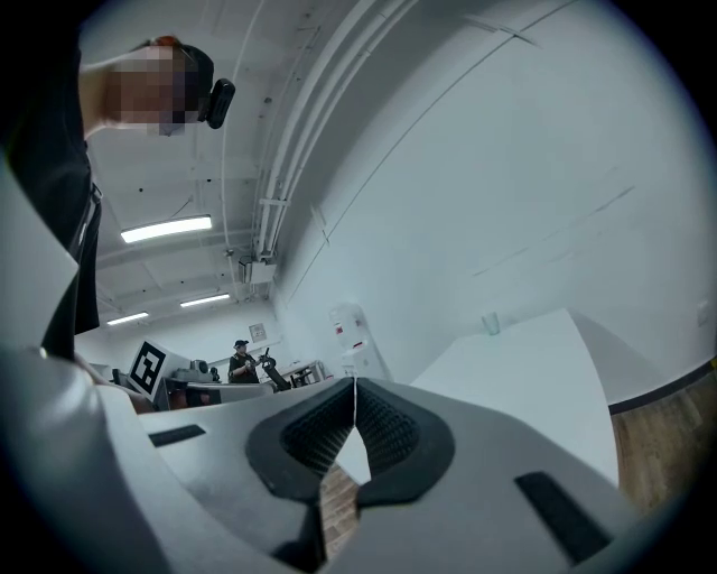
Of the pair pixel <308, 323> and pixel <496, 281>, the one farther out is pixel <308, 323>.
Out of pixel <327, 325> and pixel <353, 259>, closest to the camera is pixel <353, 259>.
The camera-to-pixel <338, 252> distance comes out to 170 cm.
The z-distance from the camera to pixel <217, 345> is 331 cm.
